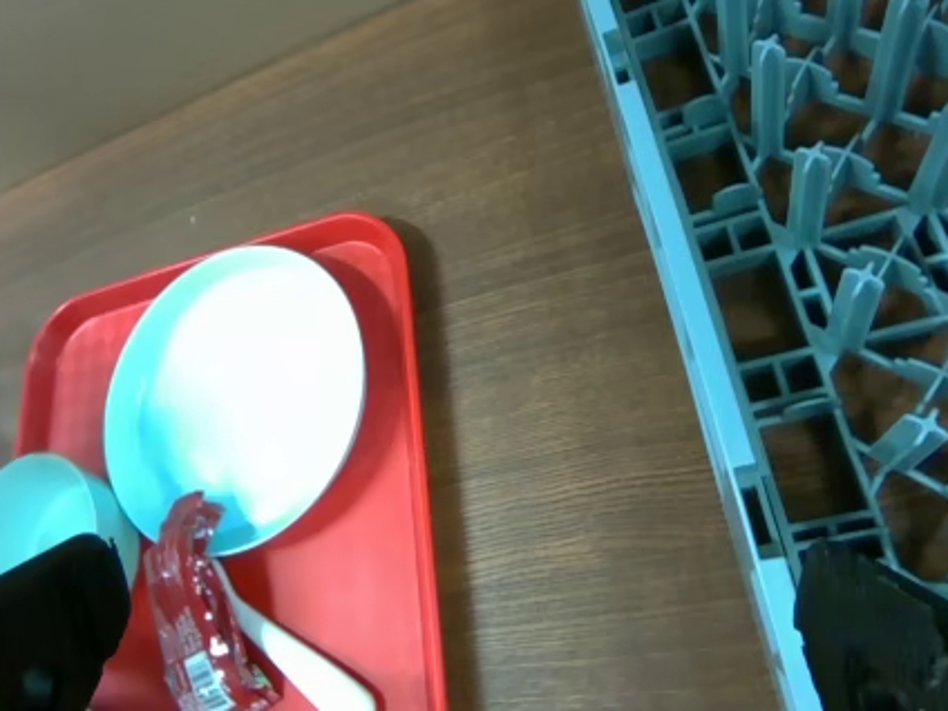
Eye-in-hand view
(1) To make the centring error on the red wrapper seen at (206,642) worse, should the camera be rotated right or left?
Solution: right
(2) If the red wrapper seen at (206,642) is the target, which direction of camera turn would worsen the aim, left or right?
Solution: right
